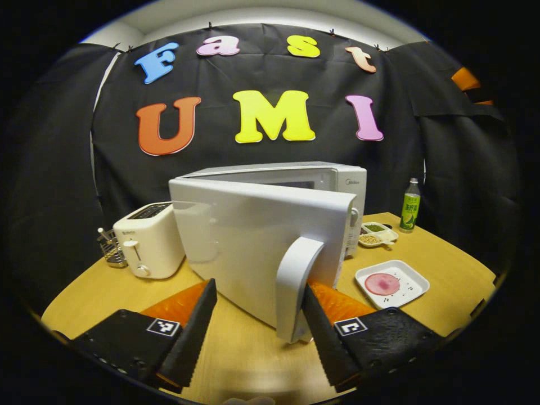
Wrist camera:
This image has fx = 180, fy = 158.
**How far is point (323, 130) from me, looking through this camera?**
Maybe 72.4 cm.

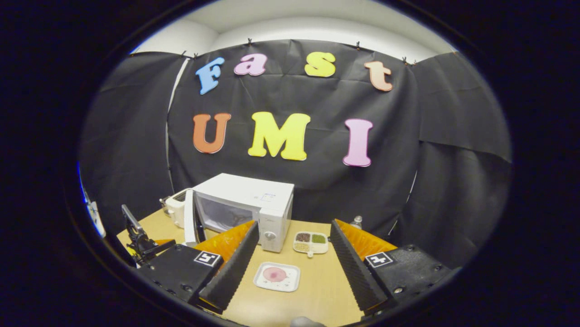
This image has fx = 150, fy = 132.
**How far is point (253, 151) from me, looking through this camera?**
Maybe 88.9 cm.

